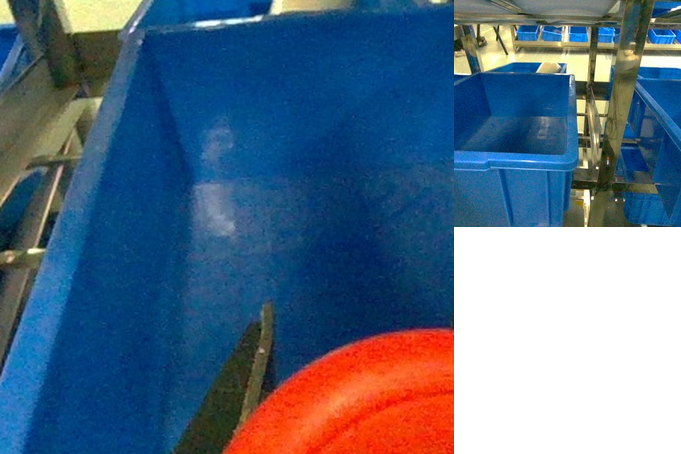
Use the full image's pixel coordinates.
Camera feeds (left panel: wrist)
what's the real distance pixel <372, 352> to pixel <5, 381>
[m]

Around 0.20 metres.

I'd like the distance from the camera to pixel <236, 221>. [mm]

Around 601 millimetres.

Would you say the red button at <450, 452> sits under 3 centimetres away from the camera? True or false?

False.

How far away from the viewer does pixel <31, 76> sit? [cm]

Around 94 centimetres.

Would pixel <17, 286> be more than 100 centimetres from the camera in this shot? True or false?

False.

